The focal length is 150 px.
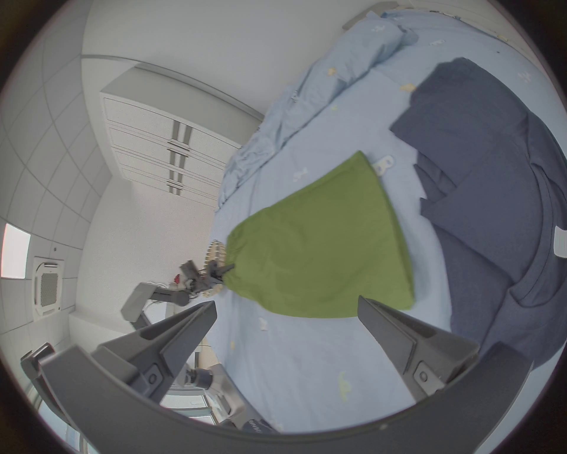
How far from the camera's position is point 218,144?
48.71 inches

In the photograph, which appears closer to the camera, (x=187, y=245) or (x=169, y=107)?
(x=169, y=107)

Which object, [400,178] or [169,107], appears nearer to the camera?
[400,178]

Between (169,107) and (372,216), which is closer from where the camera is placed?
(372,216)

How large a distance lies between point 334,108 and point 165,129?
58.13 inches

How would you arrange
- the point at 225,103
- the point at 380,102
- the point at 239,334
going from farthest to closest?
the point at 225,103, the point at 239,334, the point at 380,102

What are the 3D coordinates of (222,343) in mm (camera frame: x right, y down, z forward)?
(-247, 473, 510)

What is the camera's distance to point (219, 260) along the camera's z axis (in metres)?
0.59

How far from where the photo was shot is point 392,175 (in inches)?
7.91

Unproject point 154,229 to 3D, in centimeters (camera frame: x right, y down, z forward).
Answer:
(-263.4, 3.5, 259.6)

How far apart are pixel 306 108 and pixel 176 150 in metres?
1.49

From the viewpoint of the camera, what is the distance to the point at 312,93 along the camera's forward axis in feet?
1.34

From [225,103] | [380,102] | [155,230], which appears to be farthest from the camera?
[155,230]

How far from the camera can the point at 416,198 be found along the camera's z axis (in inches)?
6.50

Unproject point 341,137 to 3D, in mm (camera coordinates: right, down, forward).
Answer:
(140, -213, 317)

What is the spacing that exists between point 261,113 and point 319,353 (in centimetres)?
188.3

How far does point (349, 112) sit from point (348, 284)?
39.6 centimetres

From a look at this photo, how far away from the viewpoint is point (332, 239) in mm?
252

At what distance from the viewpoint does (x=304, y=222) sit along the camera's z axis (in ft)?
1.07

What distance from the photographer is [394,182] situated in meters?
0.20

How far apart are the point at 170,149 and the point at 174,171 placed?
40.9 centimetres

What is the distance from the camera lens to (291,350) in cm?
25.3

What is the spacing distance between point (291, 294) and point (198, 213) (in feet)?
9.85
